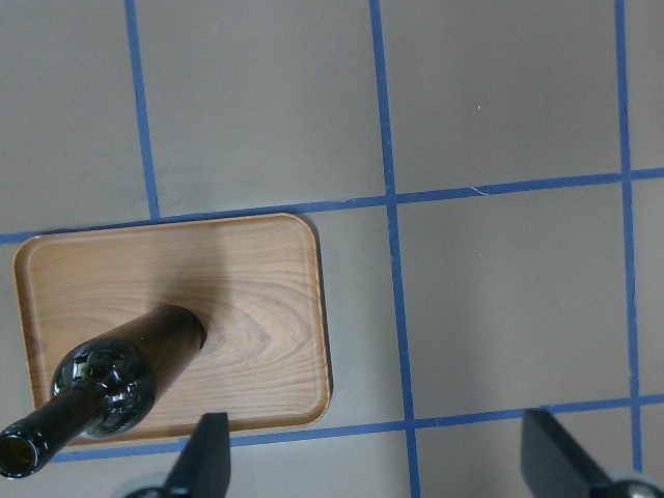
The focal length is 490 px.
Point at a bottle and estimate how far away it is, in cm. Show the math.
Pixel: (109, 381)
Edges: (77, 346), (117, 434)
Apparent size = sqrt((117 - 77)**2 + (434 - 346)**2) = 97 px
Real size ~ 6.9 cm
Distance from the camera = focal length * real size / apparent size = 490 * 6.9 / 97 = 34.9 cm
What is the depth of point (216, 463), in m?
0.126
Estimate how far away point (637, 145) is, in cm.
49.3
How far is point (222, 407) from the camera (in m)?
0.514
